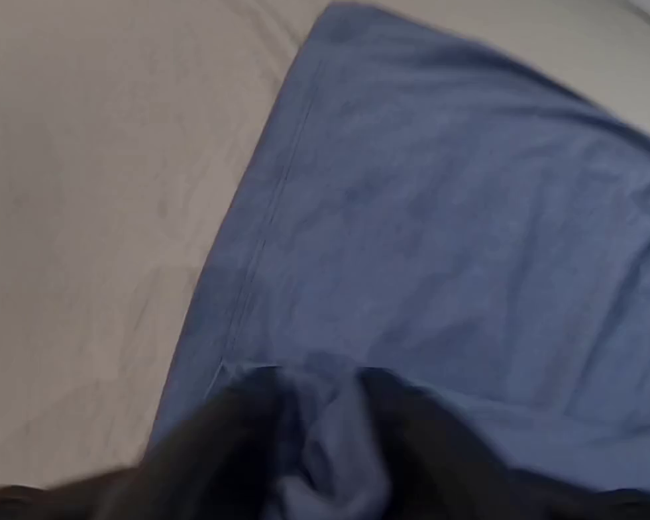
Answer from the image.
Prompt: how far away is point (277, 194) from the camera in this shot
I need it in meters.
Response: 0.165 m

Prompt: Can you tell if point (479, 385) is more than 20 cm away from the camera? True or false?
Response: false

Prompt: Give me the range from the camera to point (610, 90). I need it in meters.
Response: 0.301 m

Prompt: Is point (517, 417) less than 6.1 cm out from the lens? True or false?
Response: false

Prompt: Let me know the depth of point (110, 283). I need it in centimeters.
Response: 13.4 cm

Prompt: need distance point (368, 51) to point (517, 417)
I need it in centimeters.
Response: 23.5 cm

